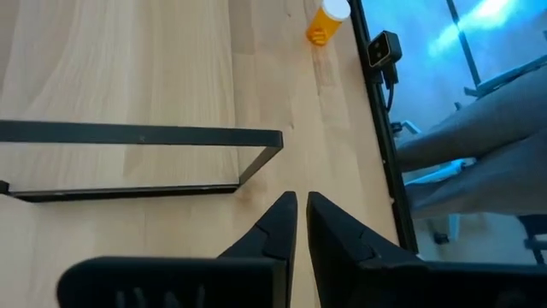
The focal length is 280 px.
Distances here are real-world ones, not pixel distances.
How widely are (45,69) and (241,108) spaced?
0.681ft

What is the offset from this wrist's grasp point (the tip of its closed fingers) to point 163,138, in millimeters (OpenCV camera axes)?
(-71, -29, 40)

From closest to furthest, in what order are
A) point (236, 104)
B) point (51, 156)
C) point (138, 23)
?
point (51, 156) < point (138, 23) < point (236, 104)

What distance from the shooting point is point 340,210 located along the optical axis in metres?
0.086

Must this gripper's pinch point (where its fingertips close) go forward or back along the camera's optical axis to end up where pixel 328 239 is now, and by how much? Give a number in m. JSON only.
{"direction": "back", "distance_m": 0.036}

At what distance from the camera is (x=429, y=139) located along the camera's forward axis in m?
0.931

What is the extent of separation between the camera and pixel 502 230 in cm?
162.5

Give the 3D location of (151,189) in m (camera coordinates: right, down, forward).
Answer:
(-0.121, 0.032, 0.268)

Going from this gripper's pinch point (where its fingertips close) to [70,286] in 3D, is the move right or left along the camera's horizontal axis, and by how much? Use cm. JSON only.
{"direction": "left", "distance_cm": 3.6}

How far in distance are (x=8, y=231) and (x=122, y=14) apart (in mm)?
247

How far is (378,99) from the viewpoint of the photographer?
45.7 cm

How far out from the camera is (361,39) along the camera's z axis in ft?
1.604

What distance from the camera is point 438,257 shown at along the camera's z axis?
1.396 m

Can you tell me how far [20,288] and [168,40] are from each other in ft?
0.924

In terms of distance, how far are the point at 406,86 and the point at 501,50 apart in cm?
115.8

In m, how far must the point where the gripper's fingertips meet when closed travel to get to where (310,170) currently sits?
0.272

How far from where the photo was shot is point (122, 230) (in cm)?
28.5

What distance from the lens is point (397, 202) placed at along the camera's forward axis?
413 mm

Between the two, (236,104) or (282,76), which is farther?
(282,76)

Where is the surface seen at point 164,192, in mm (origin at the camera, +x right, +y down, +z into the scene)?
(-120, 39, 296)

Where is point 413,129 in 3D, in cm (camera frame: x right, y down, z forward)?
(73.0, -14.4, 146.9)

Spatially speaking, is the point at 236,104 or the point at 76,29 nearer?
the point at 76,29

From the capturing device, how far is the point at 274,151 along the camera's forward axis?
20.0cm

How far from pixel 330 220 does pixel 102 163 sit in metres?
0.252

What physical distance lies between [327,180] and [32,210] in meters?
0.330

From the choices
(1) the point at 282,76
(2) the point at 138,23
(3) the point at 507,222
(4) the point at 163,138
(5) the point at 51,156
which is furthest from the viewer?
(3) the point at 507,222
